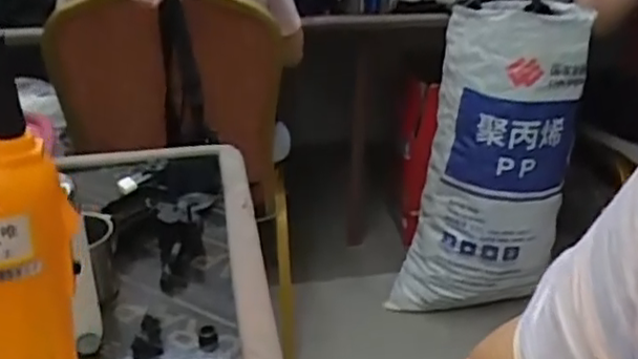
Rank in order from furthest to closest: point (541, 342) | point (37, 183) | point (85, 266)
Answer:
point (85, 266) > point (541, 342) > point (37, 183)

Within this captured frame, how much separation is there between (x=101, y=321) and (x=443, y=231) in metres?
1.354

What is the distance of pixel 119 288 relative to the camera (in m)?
0.665

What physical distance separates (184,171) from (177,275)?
0.233m

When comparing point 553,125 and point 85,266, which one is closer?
point 85,266

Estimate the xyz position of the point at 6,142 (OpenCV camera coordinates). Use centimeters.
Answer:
(-10.0, -1.2, 22.4)

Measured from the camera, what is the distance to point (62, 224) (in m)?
0.243

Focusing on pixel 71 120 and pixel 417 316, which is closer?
pixel 71 120

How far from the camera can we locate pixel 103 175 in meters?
0.924

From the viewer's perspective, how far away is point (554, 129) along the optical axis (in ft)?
5.590

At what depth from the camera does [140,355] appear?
57.2cm

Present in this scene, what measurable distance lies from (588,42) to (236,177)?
114.1cm

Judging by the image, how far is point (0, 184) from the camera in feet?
0.731

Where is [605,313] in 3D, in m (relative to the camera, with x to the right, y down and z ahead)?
(0.116, 0.054, 0.278)

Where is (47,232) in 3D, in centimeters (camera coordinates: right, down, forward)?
(-9.2, 1.8, 23.8)

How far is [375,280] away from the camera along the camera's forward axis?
6.986 ft

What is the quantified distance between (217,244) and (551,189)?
49.85 inches

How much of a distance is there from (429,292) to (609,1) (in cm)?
90.3

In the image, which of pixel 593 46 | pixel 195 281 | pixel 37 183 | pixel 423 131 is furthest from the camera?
pixel 423 131

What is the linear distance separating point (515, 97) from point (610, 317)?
4.691 feet

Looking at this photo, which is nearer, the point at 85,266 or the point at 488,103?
the point at 85,266

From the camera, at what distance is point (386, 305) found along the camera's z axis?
1.959 meters

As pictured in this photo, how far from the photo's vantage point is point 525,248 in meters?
1.810
